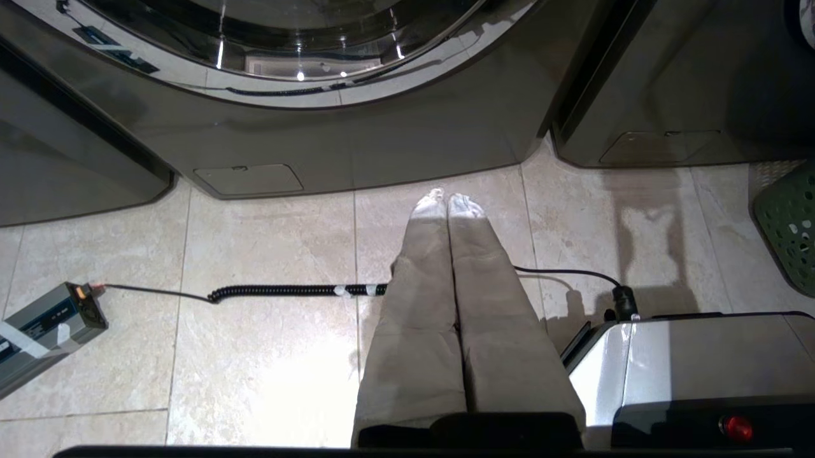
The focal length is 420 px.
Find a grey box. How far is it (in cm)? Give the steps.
Position in the image: (45, 324)
Edges: (27, 304), (62, 358)
Size in pixels = √((62 - 27)² + (358 - 304)²) = 64 px
Physical size ≈ 11.4 cm
Depth = focal length × physical size / size in pixels = 420 × 11.4 / 64 = 74.8 cm
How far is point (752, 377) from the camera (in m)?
0.474
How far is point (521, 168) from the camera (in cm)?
84.1
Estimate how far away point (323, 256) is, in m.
0.800
